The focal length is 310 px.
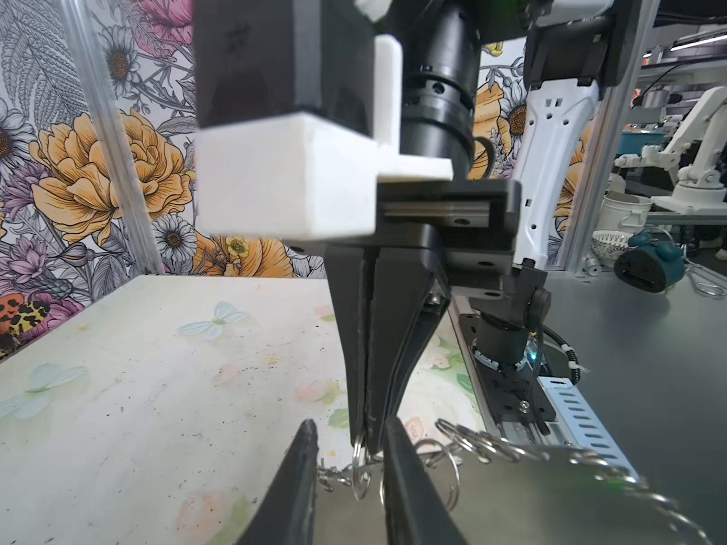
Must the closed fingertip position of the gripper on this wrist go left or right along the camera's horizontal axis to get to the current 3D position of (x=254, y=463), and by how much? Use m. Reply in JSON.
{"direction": "left", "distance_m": 0.110}

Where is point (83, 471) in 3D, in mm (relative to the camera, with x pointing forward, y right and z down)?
(314, -292, 194)

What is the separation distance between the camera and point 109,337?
19.93 inches

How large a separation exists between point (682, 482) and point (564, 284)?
1.230 ft

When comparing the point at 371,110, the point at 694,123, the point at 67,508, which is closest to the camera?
the point at 371,110

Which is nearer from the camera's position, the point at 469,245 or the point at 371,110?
the point at 371,110

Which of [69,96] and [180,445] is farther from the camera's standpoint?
[69,96]

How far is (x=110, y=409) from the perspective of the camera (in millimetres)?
382

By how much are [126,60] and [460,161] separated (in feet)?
2.607

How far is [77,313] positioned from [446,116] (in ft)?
2.441

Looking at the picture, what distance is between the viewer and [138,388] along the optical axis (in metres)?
0.409

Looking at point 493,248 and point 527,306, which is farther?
point 527,306

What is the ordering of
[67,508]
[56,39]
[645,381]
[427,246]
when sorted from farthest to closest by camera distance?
[56,39], [645,381], [67,508], [427,246]

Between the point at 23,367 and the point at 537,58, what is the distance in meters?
0.798

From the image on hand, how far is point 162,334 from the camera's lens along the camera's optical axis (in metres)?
0.515

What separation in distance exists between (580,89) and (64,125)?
85.6 centimetres

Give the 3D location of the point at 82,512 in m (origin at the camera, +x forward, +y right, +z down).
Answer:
(0.281, -0.262, 0.208)

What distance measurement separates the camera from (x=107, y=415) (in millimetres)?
373

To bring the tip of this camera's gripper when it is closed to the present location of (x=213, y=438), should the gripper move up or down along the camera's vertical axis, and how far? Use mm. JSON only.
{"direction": "down", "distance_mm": 128}

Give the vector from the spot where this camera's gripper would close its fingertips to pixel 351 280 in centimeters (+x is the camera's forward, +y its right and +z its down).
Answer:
(2.9, -0.1, -4.5)

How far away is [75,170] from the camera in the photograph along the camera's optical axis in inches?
23.38

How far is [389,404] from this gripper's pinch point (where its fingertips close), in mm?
34

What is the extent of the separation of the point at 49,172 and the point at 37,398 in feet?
1.301

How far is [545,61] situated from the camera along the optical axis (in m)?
0.338

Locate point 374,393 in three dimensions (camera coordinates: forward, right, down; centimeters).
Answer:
(12.3, 0.4, 4.4)

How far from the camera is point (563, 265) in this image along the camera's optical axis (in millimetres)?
689

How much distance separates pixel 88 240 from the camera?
628 mm
